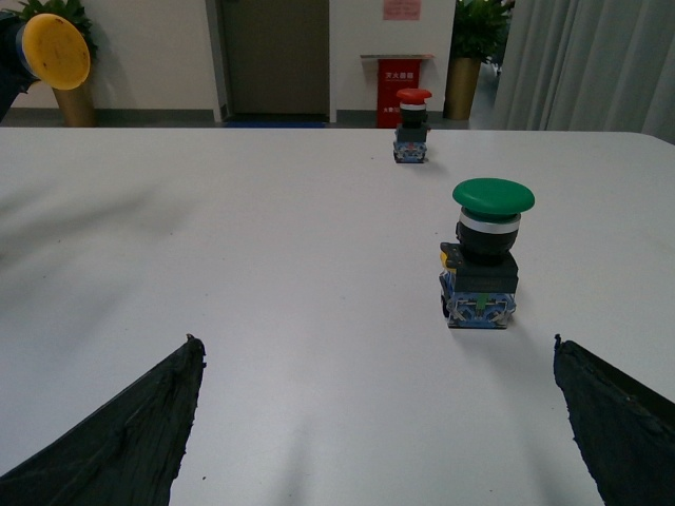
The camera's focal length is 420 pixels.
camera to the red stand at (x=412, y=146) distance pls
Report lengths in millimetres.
I'd estimate 469 millimetres.
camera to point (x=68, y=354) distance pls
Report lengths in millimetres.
I'd estimate 225 millimetres.
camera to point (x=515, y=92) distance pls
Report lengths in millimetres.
I'd estimate 1695 millimetres.
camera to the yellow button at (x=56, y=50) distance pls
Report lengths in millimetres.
I'd estimate 244 millimetres.
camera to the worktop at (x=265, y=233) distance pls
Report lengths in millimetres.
I'd estimate 341 millimetres.
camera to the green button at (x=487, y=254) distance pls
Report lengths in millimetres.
I'd estimate 212 millimetres.
